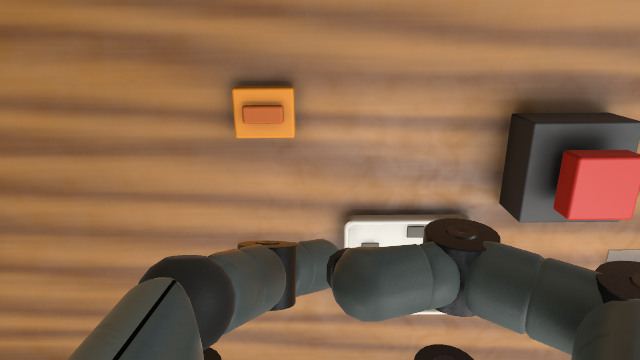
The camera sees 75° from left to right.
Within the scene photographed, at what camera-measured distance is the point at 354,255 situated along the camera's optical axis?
0.085 m

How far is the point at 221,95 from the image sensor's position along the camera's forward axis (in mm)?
423

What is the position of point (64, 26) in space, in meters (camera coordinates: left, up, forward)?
(0.244, 0.147, 0.402)

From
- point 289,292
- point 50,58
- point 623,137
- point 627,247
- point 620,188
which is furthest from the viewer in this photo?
point 627,247

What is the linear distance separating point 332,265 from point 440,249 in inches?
0.90

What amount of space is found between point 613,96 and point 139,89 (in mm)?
476

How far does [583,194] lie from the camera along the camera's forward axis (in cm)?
36.0

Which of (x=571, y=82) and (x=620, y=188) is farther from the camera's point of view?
(x=571, y=82)

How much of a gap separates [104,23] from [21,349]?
0.419 m

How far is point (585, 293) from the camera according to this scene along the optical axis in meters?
0.073

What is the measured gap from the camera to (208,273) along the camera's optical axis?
79 millimetres

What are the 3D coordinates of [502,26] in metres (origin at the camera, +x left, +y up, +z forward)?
(-0.174, 0.147, 0.401)

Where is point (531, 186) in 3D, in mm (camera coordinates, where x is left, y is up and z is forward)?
(-202, -6, 401)

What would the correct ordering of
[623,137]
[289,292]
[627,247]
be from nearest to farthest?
[289,292], [623,137], [627,247]

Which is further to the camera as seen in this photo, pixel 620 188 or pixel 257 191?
pixel 257 191

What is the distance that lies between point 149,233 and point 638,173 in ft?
1.576

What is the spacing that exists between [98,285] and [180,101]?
247mm

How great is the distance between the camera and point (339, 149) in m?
0.441

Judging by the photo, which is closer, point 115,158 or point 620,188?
point 620,188

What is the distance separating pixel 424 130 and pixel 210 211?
0.247m

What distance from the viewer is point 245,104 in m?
0.408

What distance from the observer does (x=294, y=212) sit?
1.526 feet

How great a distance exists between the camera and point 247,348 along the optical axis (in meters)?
0.526
